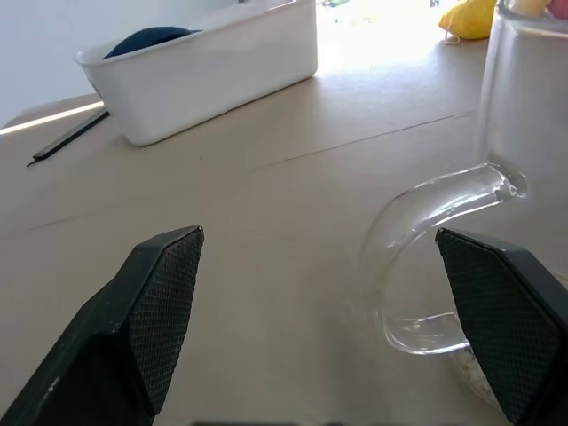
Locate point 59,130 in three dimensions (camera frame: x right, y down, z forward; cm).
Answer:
(-28.2, -10.8, 43.2)

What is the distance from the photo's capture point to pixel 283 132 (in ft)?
1.017

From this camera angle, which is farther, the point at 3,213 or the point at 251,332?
the point at 3,213

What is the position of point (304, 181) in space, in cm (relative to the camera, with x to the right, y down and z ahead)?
(1.3, -2.3, 23.8)

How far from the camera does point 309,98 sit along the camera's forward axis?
36.3 centimetres

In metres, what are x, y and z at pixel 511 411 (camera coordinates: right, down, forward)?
(0.045, 0.039, 0.069)

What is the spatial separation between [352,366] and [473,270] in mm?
67

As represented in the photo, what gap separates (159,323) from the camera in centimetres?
6.8

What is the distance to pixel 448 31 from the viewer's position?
432 millimetres

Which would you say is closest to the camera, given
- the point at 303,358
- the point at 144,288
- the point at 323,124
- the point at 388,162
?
the point at 144,288

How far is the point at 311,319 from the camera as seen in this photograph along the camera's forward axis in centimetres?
14.8

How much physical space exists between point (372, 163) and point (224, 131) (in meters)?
0.160

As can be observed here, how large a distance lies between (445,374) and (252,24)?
1.130 feet

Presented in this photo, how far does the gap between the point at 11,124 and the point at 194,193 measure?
1.360 ft

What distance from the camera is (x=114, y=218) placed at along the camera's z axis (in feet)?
0.797

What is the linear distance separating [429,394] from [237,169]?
19.8cm

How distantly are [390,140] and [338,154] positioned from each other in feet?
0.134

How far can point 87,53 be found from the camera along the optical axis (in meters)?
0.343

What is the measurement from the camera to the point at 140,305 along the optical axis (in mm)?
62

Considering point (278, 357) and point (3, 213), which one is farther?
point (3, 213)

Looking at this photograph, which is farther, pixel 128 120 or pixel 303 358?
pixel 128 120

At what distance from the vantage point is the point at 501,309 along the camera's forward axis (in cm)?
7.1

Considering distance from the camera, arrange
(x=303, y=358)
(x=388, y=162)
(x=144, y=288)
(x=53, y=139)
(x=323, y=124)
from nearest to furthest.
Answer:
(x=144, y=288) → (x=303, y=358) → (x=388, y=162) → (x=323, y=124) → (x=53, y=139)
